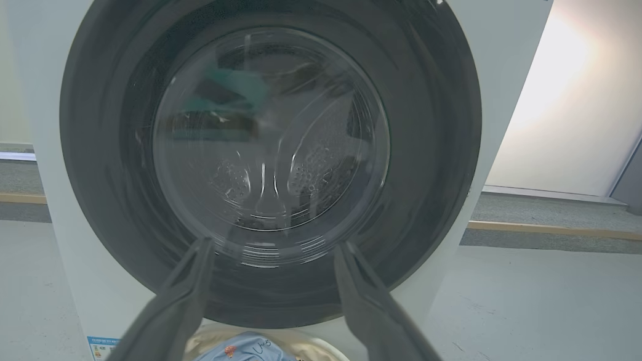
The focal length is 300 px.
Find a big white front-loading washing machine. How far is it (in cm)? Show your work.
Position in the image: (279, 128)
Edges: (42, 182), (484, 182)
Span in the image = 484 − 42 = 442 px
True span ≈ 54.9 cm
Distance = focal length × true span / span in the image = 300 × 54.9 / 442 = 37.3 cm
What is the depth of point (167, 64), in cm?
30.6
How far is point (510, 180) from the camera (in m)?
1.21
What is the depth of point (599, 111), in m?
1.06
